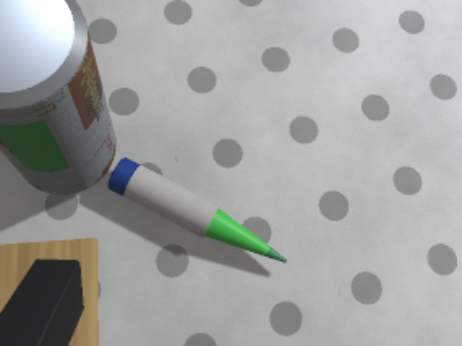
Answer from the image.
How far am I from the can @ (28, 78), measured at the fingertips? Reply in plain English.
My estimate: 14.3 centimetres.
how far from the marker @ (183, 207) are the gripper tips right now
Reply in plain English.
approx 22.1 centimetres
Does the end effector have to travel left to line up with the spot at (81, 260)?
yep
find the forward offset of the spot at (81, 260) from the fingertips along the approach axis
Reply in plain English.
I'd say 18.3 centimetres.
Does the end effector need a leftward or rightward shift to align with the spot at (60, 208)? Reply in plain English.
Hmm, left.
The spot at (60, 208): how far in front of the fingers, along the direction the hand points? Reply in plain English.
20.0 centimetres more.
